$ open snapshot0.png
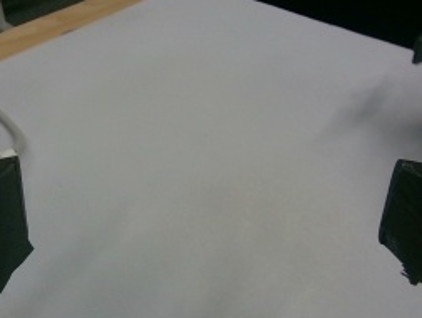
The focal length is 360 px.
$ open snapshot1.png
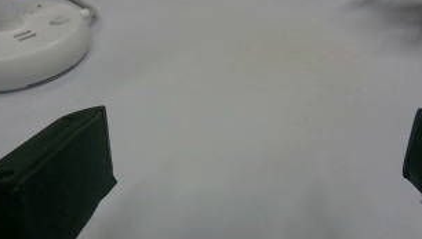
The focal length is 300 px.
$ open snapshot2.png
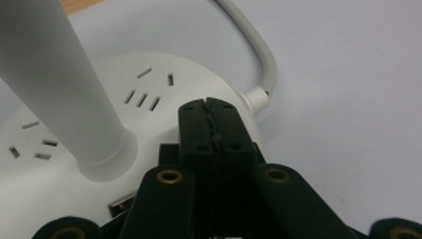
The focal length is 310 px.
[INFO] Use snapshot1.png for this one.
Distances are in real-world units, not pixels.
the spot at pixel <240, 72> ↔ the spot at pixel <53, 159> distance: 21.0 centimetres
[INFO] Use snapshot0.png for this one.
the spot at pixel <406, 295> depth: 25.7 centimetres
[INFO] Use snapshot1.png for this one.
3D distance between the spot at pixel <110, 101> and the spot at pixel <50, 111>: 4.2 centimetres
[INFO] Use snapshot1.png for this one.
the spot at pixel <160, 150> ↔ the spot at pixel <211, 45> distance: 14.2 centimetres
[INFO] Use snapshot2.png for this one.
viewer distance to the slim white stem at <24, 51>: 6.6 centimetres
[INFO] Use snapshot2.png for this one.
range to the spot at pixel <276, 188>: 7.1 centimetres
